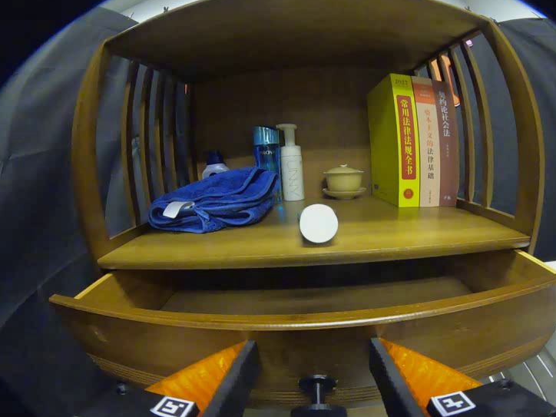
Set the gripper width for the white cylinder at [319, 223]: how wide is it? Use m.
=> about 0.038 metres
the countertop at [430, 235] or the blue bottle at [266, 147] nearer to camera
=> the countertop
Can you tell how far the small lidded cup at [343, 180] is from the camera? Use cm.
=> about 48.4 centimetres
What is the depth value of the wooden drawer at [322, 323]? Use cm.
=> about 13.8 centimetres
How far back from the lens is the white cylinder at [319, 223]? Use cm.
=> about 24.3 centimetres
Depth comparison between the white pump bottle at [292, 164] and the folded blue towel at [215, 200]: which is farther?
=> the white pump bottle
